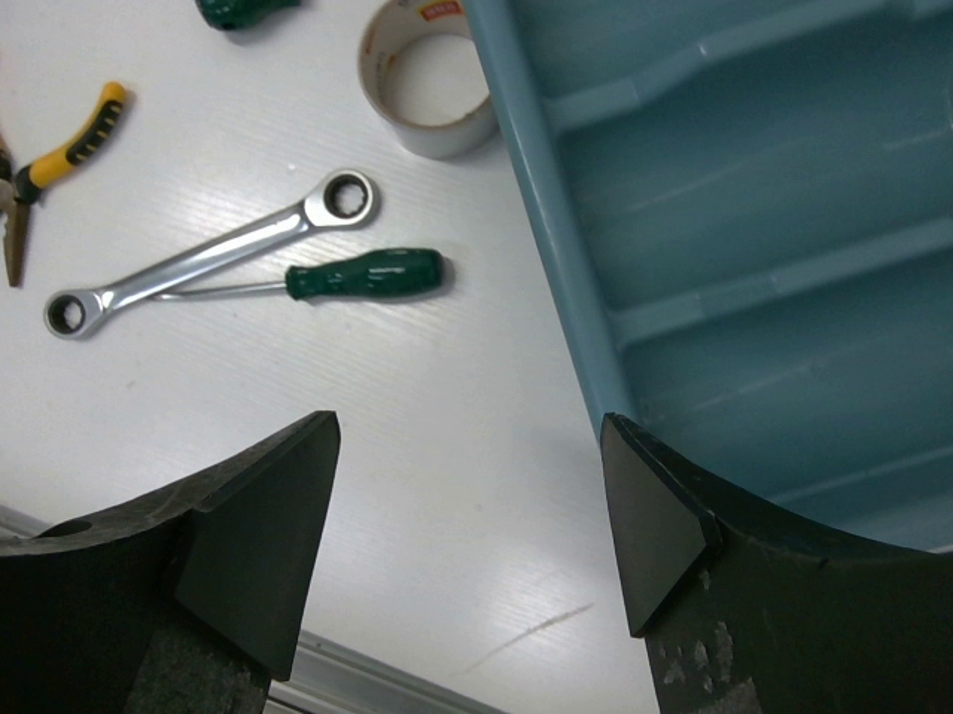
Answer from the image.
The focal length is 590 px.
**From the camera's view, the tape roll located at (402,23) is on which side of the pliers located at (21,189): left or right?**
right

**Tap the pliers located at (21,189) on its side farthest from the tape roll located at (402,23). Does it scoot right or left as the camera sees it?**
right

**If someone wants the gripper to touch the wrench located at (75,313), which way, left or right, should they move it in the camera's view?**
left

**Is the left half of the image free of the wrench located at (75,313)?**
no

